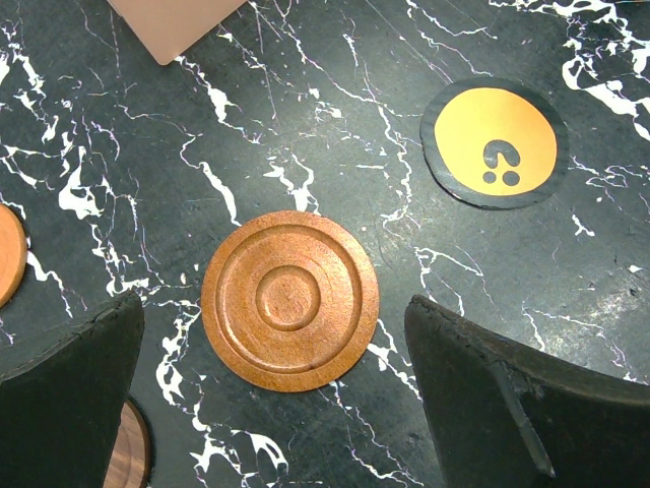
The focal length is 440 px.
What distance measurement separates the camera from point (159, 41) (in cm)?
29.9

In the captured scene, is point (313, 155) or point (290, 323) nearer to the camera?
point (290, 323)

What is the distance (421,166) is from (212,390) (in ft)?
0.634

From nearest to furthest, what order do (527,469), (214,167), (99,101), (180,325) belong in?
(527,469) → (180,325) → (214,167) → (99,101)

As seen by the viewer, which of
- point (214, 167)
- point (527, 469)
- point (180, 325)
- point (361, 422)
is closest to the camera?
point (527, 469)

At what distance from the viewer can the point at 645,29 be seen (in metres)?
0.291

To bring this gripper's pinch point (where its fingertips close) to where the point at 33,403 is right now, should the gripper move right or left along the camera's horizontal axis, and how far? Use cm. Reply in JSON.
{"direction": "left", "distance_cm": 3.7}

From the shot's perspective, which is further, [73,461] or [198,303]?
[198,303]

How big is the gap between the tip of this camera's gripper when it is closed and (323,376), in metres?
0.123

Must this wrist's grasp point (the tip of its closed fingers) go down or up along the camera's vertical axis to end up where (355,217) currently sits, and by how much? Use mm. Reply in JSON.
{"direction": "up", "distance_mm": 36}

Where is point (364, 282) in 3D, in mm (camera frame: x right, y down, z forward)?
(22, 23, 263)

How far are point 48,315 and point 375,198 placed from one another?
0.781ft

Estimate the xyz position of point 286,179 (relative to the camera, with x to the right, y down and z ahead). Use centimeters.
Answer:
(-2.6, -4.3, 29.2)

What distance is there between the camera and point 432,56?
30.0 cm

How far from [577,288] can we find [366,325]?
121 mm

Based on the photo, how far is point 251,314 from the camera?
268 mm

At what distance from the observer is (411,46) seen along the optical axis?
0.304m

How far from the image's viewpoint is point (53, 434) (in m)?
0.084

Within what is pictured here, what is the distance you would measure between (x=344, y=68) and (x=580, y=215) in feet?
0.569

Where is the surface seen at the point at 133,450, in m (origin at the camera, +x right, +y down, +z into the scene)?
(-0.118, 0.128, 0.257)

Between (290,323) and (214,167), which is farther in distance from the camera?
(214,167)

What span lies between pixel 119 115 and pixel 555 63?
299mm

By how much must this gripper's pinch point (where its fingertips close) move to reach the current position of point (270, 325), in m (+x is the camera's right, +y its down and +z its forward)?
(-0.016, 0.031, 0.119)

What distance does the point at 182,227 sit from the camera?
0.292 m

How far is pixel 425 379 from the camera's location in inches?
5.19

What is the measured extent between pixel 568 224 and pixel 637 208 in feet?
0.125

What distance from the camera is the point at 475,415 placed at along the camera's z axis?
0.100 meters
